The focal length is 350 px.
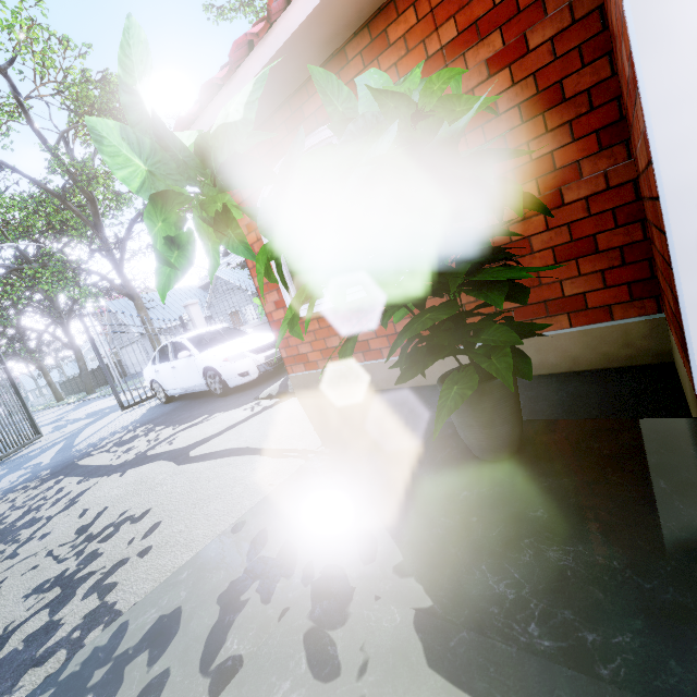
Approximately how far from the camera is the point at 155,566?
205 centimetres

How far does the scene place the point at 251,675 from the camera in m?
0.85

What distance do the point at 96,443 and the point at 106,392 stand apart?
66.0ft

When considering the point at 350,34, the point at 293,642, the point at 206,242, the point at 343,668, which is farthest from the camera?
the point at 350,34

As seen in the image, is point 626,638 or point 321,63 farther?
point 321,63

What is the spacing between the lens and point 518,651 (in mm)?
708

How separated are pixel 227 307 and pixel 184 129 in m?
24.9

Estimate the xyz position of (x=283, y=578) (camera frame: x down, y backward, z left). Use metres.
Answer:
(0.93, -1.40, 0.26)

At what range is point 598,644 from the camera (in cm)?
68

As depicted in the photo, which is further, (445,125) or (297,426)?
(297,426)

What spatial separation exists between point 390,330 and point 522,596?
289 centimetres

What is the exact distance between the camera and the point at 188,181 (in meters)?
1.33

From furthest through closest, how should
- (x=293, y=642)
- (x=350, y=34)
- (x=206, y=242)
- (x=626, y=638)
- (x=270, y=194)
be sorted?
(x=270, y=194) > (x=350, y=34) > (x=206, y=242) > (x=293, y=642) > (x=626, y=638)

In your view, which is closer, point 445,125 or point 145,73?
point 445,125

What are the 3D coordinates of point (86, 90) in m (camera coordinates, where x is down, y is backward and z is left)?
(-8.32, -11.26, 8.46)

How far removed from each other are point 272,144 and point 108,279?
56.8ft

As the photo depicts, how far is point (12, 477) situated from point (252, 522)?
6.95 meters

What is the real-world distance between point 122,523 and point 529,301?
12.1ft

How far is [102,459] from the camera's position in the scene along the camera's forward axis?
17.0 feet

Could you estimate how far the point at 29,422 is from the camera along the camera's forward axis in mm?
9977

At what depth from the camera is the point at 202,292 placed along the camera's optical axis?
108 ft

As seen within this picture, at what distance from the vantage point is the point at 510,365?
1.09 m

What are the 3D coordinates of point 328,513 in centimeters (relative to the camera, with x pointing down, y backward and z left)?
(82, -173, 10)
